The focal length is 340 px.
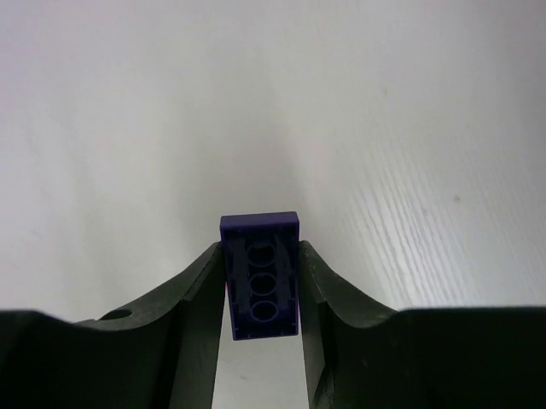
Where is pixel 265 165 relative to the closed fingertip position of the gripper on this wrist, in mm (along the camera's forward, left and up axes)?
(89, 1, 48)

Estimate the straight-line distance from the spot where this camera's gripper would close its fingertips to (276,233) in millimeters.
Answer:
18

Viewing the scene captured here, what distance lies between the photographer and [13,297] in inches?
10.82

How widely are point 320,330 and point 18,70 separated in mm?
335

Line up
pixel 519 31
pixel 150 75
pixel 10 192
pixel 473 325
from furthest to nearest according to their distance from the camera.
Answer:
pixel 10 192
pixel 150 75
pixel 519 31
pixel 473 325

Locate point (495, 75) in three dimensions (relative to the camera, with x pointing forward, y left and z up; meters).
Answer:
(0.212, -0.140, 0.084)

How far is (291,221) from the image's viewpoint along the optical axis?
133 mm

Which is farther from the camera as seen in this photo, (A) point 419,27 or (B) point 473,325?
(A) point 419,27

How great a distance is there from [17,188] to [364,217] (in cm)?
27.9

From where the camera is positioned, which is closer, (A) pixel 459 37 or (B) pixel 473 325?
(B) pixel 473 325

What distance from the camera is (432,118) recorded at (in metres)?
0.218

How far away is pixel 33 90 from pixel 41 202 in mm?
93

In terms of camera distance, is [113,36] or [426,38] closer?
[426,38]

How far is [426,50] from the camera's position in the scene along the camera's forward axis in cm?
22.0

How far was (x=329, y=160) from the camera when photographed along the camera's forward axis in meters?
0.230

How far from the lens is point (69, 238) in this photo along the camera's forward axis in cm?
26.6

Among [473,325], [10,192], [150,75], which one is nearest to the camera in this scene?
[473,325]

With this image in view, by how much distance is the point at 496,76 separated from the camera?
0.695 feet

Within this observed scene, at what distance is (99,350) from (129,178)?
232 millimetres

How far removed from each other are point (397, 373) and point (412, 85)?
0.725 feet

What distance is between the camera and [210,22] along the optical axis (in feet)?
0.816

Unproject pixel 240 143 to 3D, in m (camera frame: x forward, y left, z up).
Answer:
(0.242, 0.025, 0.045)

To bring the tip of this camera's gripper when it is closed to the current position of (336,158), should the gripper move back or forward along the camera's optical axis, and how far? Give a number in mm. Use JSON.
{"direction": "forward", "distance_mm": 80}

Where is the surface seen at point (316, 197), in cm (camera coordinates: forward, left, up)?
(23.1, -2.8, 0.7)

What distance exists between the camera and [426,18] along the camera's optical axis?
221 mm

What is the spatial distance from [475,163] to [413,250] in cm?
6.8

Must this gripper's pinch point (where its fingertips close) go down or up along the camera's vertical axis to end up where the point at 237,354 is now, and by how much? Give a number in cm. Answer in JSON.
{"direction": "down", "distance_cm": 8.5}
